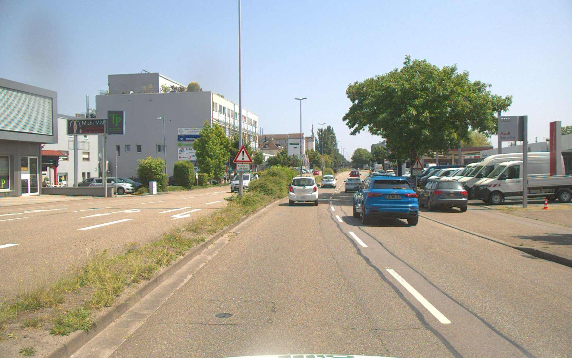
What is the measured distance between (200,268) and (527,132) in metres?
21.2

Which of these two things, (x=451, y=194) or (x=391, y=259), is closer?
(x=391, y=259)

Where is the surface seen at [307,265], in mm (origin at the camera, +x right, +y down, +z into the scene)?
(291, 1506, 8541)

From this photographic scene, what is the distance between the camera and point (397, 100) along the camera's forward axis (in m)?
28.7

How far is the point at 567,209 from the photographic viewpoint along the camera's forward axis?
2258 centimetres

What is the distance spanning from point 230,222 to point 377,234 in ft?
14.4

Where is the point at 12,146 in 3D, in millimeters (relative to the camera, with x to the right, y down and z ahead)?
(-19225, -1959, 33285)

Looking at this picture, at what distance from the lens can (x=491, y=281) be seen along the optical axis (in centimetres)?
728

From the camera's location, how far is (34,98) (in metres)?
33.9

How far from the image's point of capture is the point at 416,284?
6942 millimetres

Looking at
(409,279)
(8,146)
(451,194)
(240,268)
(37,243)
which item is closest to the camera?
(409,279)

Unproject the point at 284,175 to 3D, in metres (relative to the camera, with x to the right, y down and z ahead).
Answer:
(-0.45, -0.04, 36.41)

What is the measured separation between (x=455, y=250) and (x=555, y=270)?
94.4 inches

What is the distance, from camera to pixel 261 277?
24.0 ft

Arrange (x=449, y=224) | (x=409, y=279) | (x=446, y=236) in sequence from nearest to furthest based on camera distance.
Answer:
(x=409, y=279)
(x=446, y=236)
(x=449, y=224)

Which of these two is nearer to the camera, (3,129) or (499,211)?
(499,211)

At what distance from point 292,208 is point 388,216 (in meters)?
10.1

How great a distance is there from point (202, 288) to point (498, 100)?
25507 mm

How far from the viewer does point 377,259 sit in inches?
362

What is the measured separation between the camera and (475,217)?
19.4 meters

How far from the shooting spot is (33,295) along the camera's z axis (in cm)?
496

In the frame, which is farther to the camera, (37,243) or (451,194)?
(451,194)

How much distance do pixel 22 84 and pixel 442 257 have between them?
105 ft
